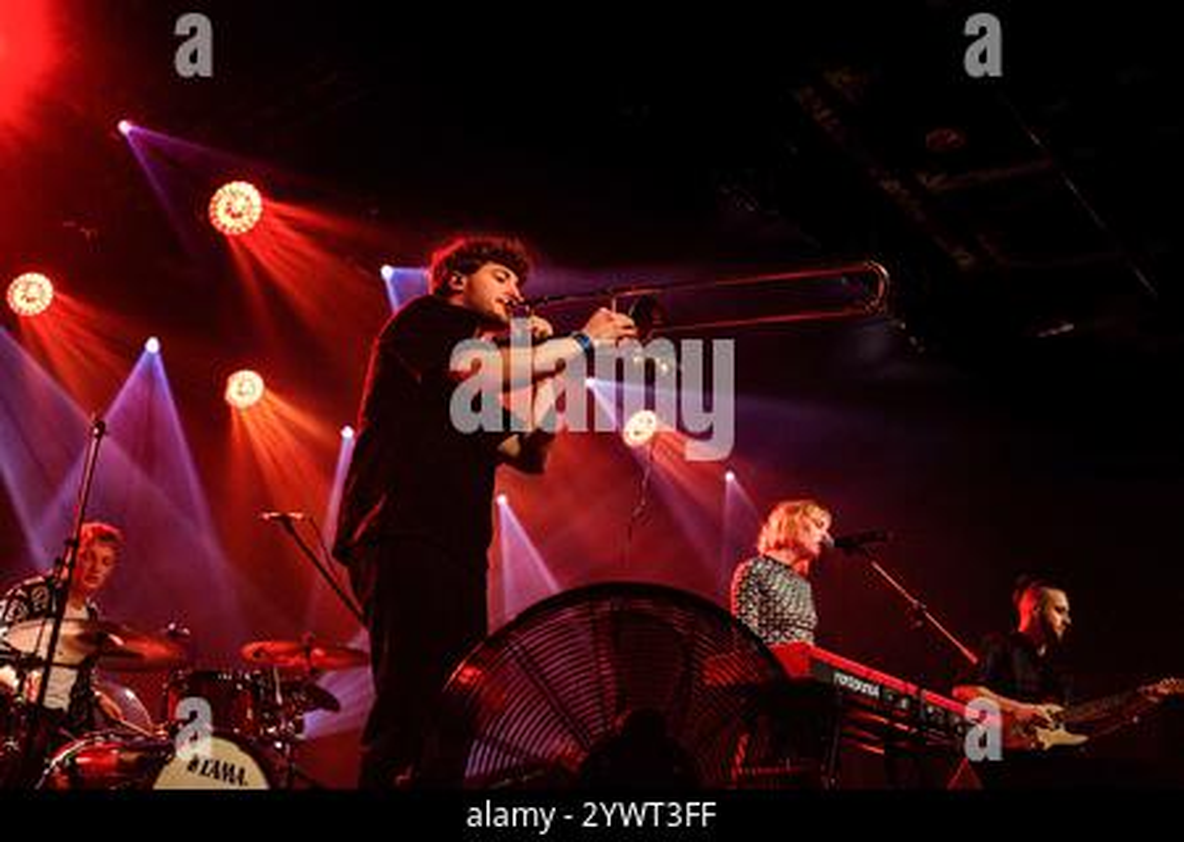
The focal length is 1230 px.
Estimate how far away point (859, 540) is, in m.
5.54
